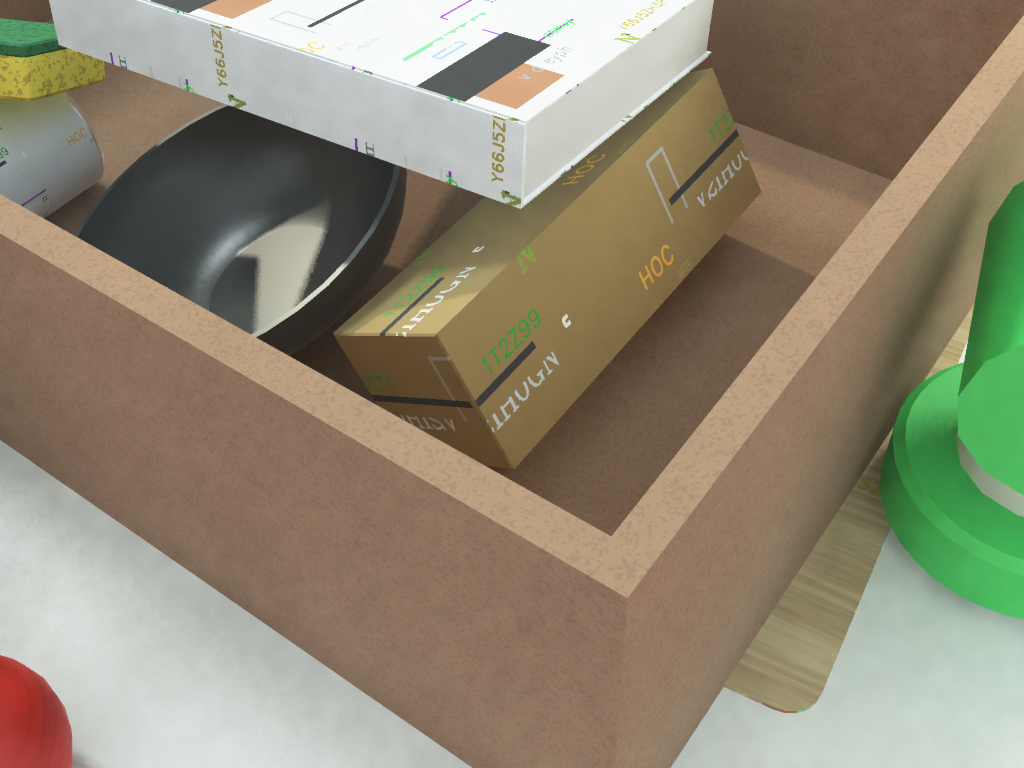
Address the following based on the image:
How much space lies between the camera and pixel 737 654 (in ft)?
1.448

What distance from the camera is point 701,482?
0.300m

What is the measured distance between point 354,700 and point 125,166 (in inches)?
14.20

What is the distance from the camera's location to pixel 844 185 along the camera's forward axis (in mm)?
633

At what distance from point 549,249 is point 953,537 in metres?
0.191

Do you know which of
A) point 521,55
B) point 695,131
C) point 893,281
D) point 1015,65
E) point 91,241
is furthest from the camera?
point 91,241

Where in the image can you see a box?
(552, 280)

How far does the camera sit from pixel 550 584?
0.978ft

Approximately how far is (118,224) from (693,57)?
293 mm

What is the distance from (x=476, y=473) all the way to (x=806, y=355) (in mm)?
98

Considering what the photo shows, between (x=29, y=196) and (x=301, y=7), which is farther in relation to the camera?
(x=29, y=196)

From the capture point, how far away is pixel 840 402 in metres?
0.395

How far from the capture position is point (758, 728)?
436 mm

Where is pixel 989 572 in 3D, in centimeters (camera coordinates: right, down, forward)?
(17.8, 7.0, 44.4)

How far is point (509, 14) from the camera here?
0.498m

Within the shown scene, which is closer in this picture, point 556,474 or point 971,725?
point 971,725

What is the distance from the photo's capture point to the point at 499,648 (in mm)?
344

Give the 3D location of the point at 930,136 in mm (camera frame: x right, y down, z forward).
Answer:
(137, -81, 390)
